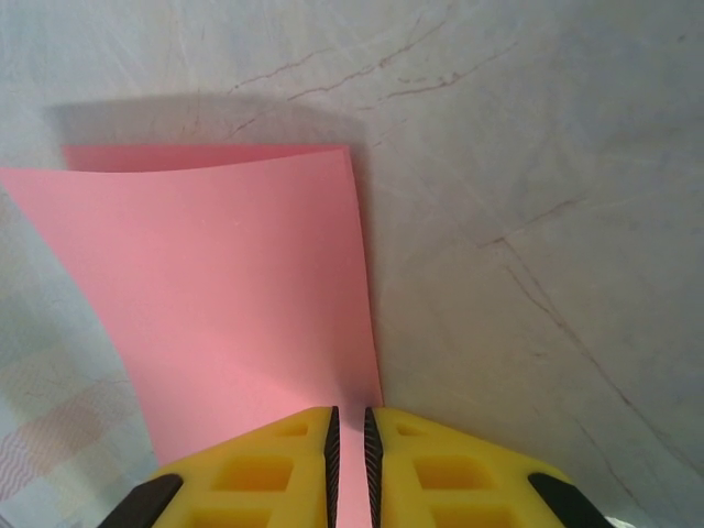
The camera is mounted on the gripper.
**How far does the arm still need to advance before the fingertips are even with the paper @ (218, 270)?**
20 millimetres

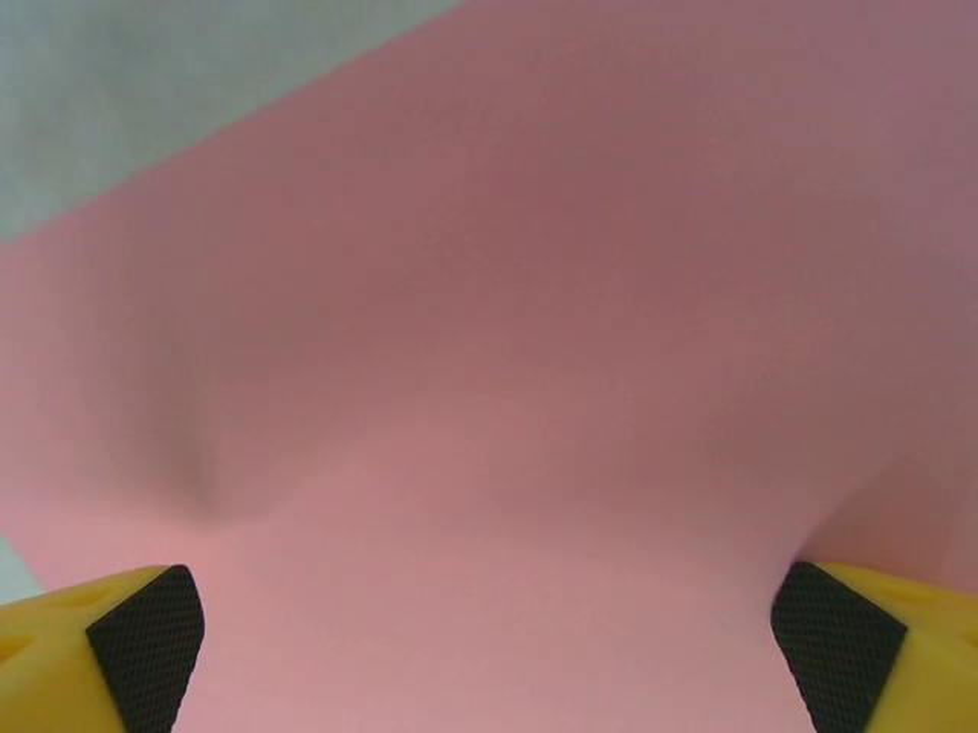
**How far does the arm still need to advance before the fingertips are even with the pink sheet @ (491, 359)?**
8 millimetres

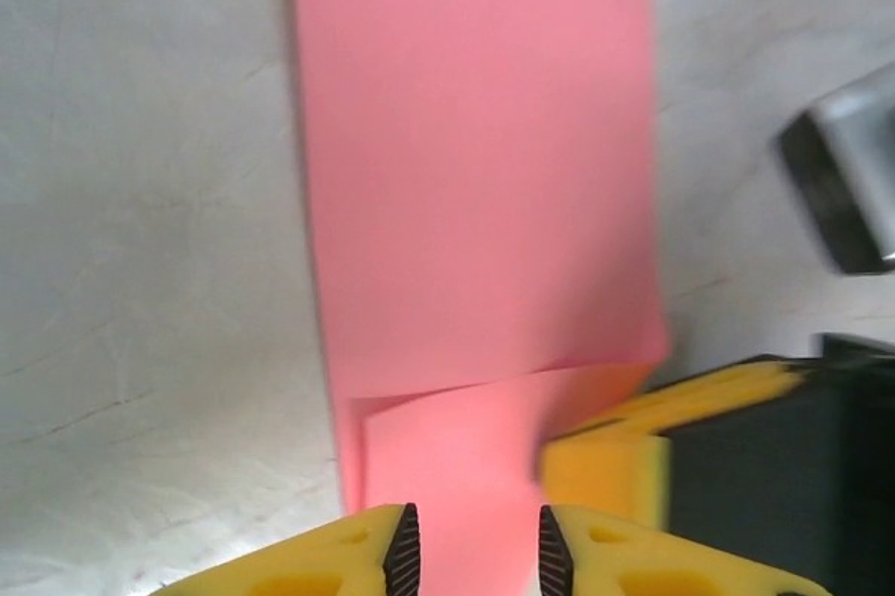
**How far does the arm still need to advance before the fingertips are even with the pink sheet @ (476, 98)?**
78 millimetres

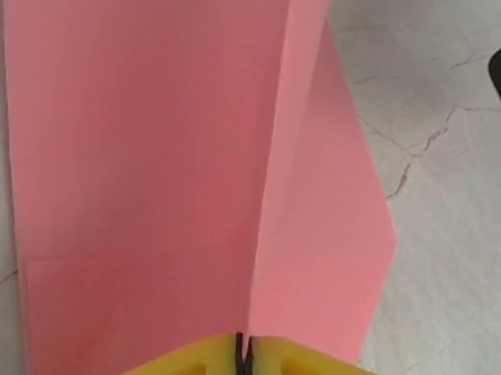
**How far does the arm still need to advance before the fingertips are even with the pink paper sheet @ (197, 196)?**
47 millimetres

